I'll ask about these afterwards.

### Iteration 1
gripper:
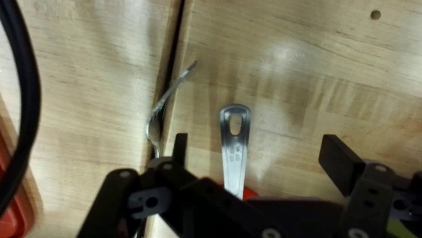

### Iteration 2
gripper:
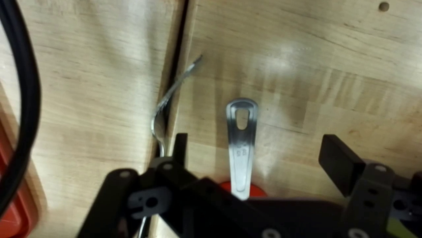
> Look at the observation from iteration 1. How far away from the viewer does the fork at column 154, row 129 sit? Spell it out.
eighteen centimetres
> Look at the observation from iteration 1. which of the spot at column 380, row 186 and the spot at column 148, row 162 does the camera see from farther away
the spot at column 148, row 162
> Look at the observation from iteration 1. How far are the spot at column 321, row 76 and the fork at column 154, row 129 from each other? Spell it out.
thirteen centimetres
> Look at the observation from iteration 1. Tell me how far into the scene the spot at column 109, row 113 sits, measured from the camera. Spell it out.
eighteen centimetres
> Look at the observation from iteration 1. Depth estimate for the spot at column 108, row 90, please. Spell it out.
seventeen centimetres
